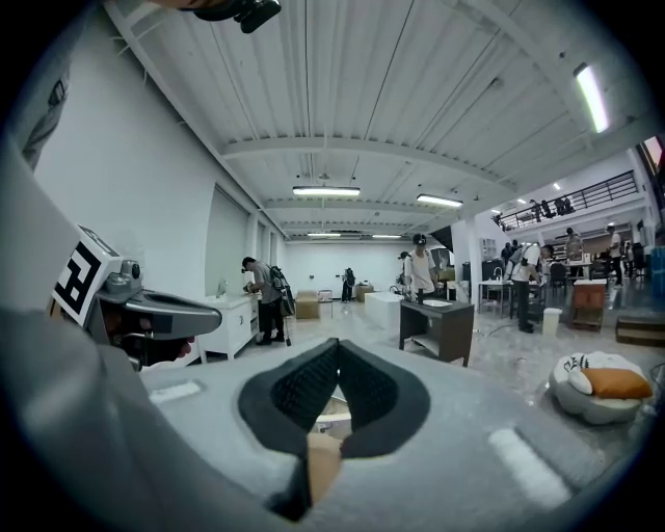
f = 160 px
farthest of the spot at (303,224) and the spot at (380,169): The spot at (303,224).
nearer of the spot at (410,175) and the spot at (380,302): The spot at (410,175).
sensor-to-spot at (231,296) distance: 2.07 m.
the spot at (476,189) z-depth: 2.74 m.
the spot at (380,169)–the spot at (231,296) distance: 3.22 m.
